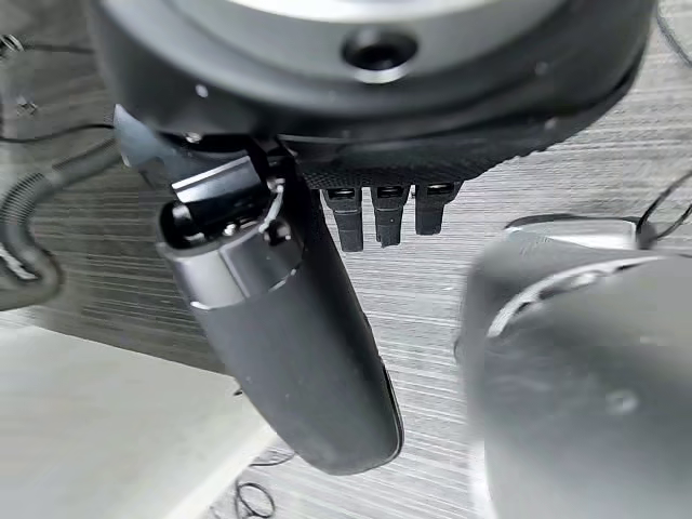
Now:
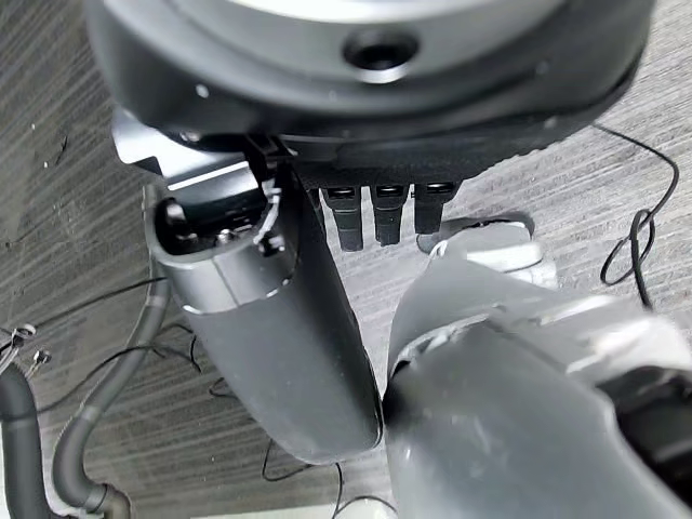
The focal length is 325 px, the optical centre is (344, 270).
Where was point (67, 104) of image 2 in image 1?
out of view
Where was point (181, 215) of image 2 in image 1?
on the gripper
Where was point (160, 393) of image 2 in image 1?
[136, 222]
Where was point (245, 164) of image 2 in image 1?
moved
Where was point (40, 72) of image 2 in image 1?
out of view
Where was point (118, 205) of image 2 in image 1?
hidden
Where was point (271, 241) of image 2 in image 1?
moved
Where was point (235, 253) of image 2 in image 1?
moved
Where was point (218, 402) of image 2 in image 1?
hidden
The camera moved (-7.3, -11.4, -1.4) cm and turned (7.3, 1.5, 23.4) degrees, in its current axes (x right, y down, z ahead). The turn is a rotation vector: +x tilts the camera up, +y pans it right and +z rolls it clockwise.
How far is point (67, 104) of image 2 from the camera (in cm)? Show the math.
Match in image 1: out of view, so can't triangulate
Depth by eye ≈ 81.5 cm
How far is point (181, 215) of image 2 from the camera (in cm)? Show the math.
Match in image 1: it moves with the camera, so can't triangulate
Depth by eye ≈ 7.1 cm
